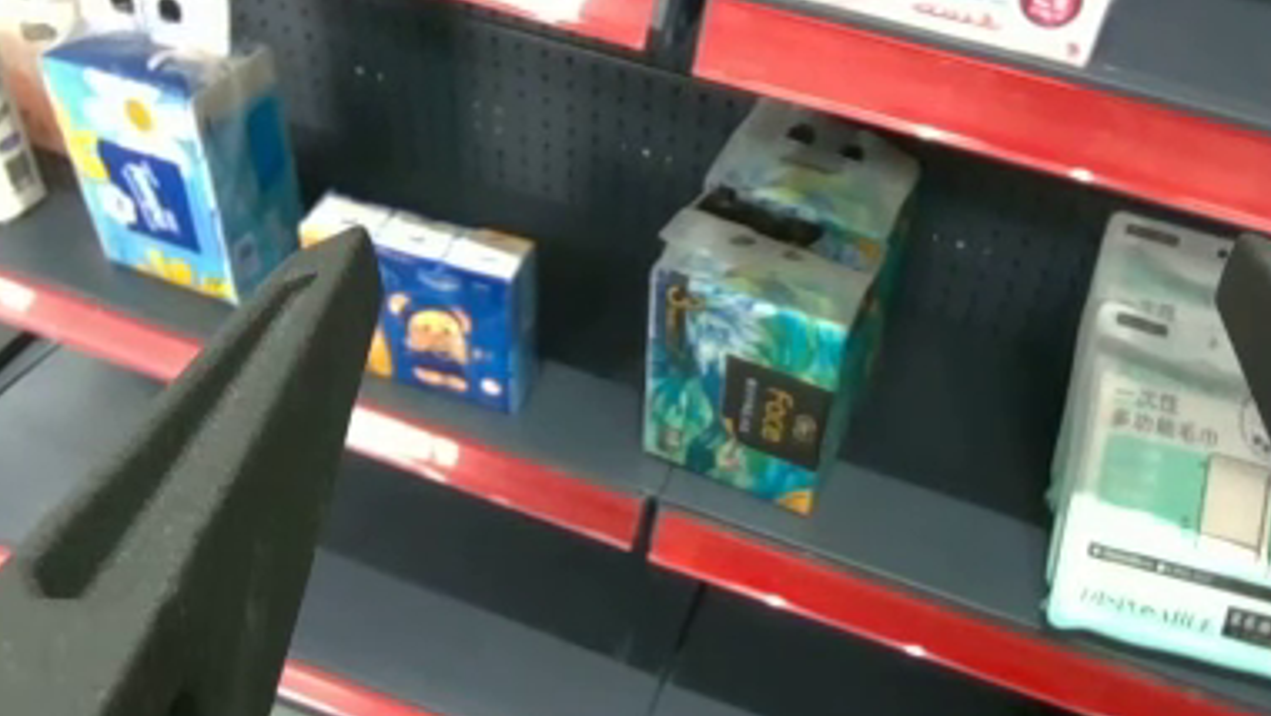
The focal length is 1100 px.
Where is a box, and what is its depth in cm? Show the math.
Position in the image: (178, 152)
Edge pixels: (154, 44), (202, 290)
Size in pixels = √((202 - 154)² + (290 - 44)²) = 251 px
True size ≈ 18.8 cm
Depth = focal length · true size / size in pixels = 1100 · 18.8 / 251 = 82.4 cm
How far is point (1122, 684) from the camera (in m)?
0.72
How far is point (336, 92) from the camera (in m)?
1.01
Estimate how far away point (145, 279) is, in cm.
86.0
